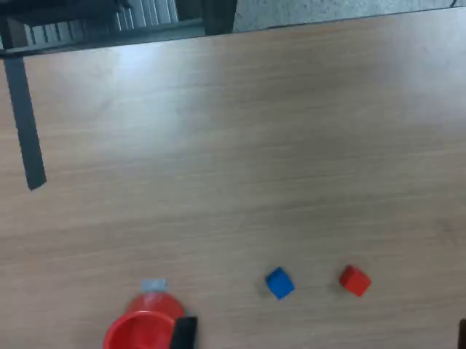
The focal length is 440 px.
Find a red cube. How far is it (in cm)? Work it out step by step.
Position in the image: (353, 279)
Endpoints: (343, 273), (366, 288)
Apparent size = sqrt((366 - 343)**2 + (288 - 273)**2) = 27 px
True size ~ 3.3 cm
Depth = focal length * true size / apparent size = 440 * 3.3 / 27 = 53.8 cm
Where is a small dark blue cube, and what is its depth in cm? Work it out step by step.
Position in the image: (279, 281)
Endpoints: (271, 273), (288, 293)
Apparent size = sqrt((288 - 271)**2 + (293 - 273)**2) = 26 px
True size ~ 3.2 cm
Depth = focal length * true size / apparent size = 440 * 3.2 / 26 = 54.2 cm
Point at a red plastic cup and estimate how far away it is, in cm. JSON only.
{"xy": [146, 325], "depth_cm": 57.4}
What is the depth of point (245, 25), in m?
1.289
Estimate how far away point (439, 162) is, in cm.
56.0
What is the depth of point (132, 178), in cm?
55.2
